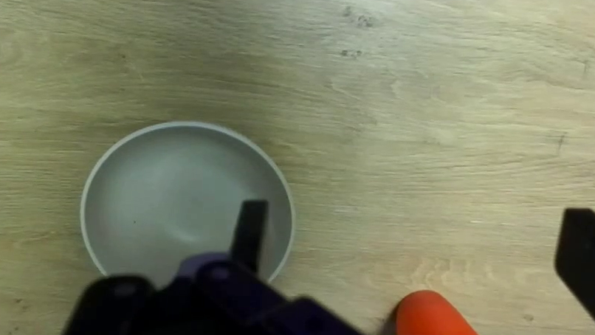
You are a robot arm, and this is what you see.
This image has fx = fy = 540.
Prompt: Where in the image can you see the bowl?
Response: [164, 191]

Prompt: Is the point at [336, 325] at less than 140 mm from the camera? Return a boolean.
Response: true

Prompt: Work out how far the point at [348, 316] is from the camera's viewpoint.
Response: Roughly 506 mm.

